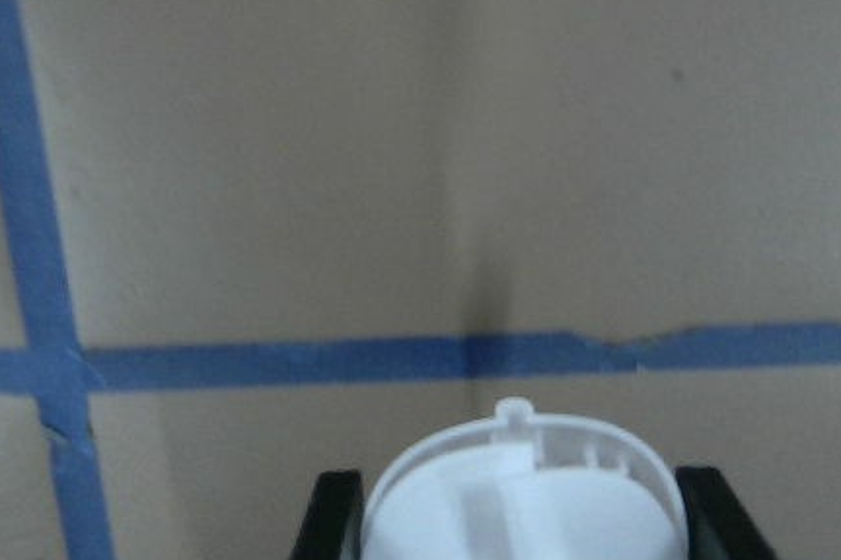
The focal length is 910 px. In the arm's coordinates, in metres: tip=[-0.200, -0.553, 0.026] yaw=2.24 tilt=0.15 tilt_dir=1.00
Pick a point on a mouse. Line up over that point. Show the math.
Mouse: at (514, 543)
Spot straight below the gripper: (516, 516)
Offset right in the picture ≈ -0.003 m
Offset up in the picture ≈ 0.010 m (measured parallel to the ground, though from here the point appears below the landing spot)
Picture right, in the arm's axes = (cos(yaw), sin(yaw)) = (cos(2.24), sin(2.24)) = (-0.620, 0.784)
Picture up, in the arm's axes = (-sin(yaw), cos(yaw)) = (-0.784, -0.620)
Move = offset right × picture right + offset up × picture up = -0.003 × (-0.620, 0.784) + 0.010 × (-0.784, -0.620) = (-0.006, -0.009) m
Target = tip + move = (-0.200, -0.553) + (-0.006, -0.009) = (-0.206, -0.562) m
Length of the move = √((-0.006)² + (-0.009)²) = 0.011 m
Lined up before the move (within 0.02 m)? 0.011 < 0.02, so yes
